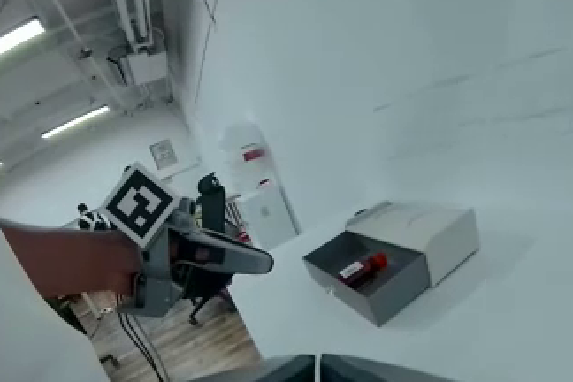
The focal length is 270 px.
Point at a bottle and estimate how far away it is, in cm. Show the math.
Pixel: (365, 267)
Endpoints: (343, 282), (385, 254)
Apparent span = sqrt((385 - 343)^2 + (282 - 254)^2) = 50 px
Actual span: about 8.6 cm
Depth = focal length * actual span / apparent span = 270 * 8.6 / 50 = 46.4 cm
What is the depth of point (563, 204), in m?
0.403
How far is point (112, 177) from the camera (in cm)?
360.8
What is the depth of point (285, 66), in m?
1.000
